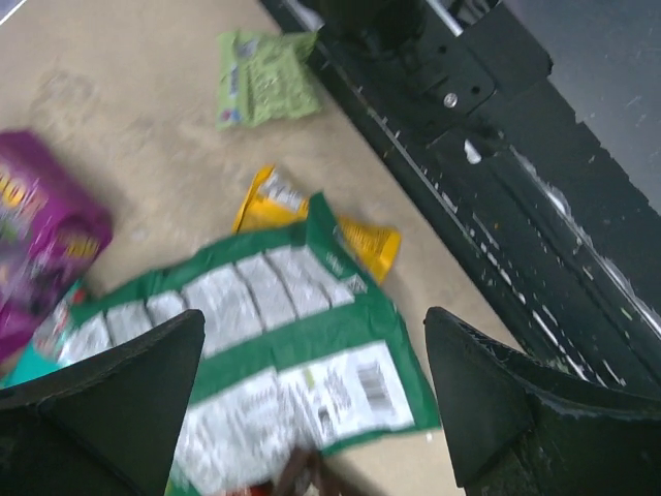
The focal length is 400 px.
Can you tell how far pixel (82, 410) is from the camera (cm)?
7.6 cm.
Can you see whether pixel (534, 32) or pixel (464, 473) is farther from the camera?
Pixel (534, 32) is further.
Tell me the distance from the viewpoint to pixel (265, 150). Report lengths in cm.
33.5 cm from the camera.
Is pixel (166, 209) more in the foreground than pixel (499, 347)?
no
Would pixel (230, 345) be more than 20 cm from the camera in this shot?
yes
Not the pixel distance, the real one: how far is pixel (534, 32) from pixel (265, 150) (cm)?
22.4 cm
